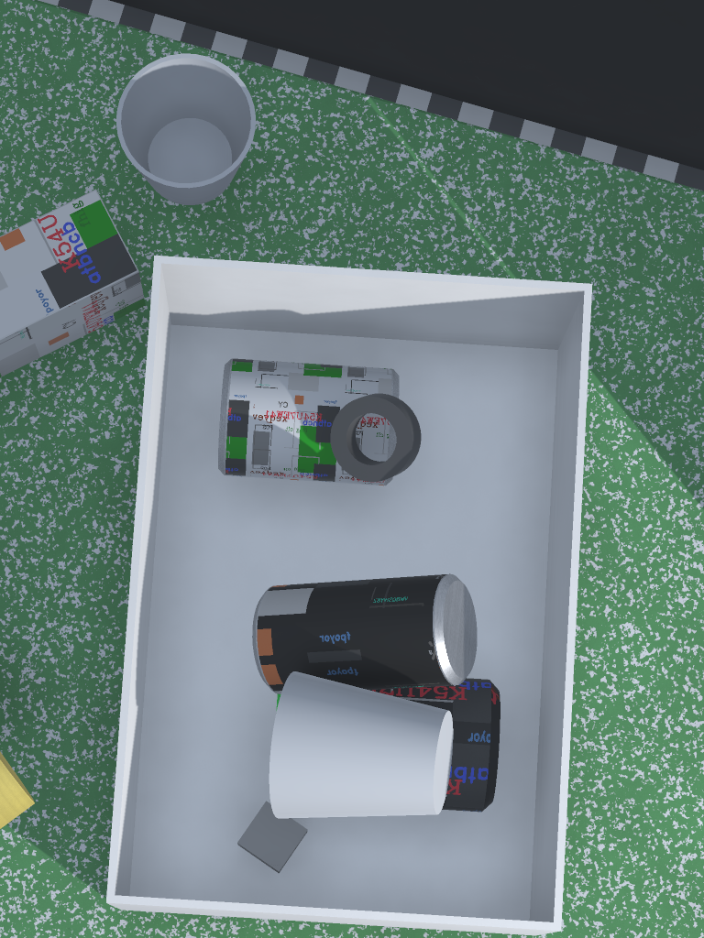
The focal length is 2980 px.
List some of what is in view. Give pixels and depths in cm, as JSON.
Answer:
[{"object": "can", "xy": [298, 419], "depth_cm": 184.2}, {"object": "cup", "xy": [357, 752], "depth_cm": 170.8}]

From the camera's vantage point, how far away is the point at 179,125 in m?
1.947

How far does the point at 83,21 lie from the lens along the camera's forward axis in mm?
1962

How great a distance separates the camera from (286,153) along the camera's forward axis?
1.950m

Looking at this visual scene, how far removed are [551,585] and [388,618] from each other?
0.158 m

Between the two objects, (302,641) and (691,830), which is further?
(691,830)

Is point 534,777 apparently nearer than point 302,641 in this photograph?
No

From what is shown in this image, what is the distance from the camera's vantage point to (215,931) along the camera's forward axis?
6.112 ft

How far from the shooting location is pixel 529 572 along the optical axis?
1.904 meters

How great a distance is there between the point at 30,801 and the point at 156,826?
65.4cm

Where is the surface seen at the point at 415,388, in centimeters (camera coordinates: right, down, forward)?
(4.1, -5.2, 192.2)

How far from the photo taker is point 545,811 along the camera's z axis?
179.9cm

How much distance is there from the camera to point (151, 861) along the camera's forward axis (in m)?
1.866

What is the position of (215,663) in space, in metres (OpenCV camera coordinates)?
(-0.086, 0.124, 1.889)

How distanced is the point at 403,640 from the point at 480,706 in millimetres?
97

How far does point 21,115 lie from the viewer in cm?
195.0

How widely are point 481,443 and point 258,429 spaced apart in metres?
0.160
